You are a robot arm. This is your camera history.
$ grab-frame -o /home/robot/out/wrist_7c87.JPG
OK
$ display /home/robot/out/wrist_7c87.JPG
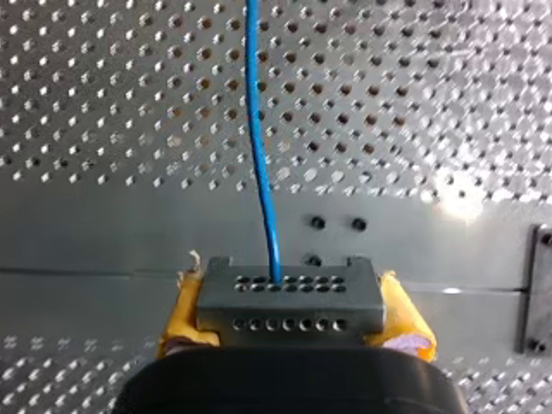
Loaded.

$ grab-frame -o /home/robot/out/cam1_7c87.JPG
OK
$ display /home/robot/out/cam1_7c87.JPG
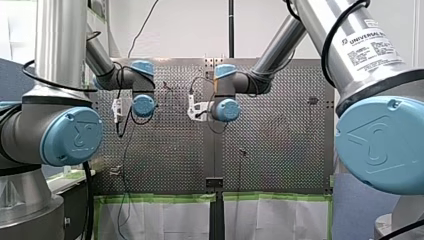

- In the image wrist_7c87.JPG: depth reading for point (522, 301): 38.9 centimeters
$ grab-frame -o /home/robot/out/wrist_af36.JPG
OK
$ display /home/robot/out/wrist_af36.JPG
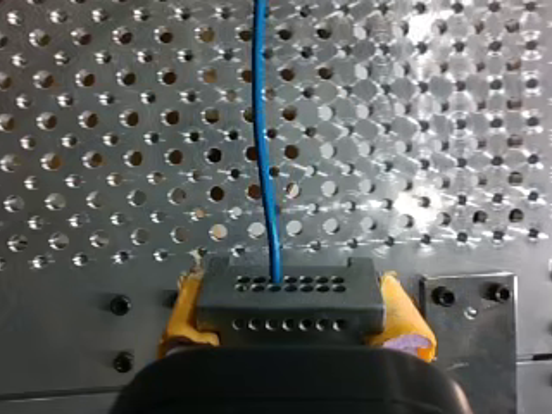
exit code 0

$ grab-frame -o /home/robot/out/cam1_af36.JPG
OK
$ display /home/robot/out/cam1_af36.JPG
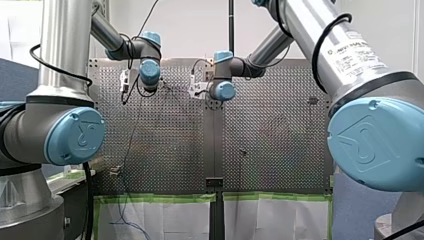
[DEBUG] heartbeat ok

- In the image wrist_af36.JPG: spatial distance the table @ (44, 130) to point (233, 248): 11.1 centimeters
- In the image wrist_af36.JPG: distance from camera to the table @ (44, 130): 26.1 centimeters
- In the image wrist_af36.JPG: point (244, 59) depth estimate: 26.6 centimeters
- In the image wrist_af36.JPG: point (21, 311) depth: 26.5 centimeters
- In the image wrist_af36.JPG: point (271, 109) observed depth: 26.8 centimeters
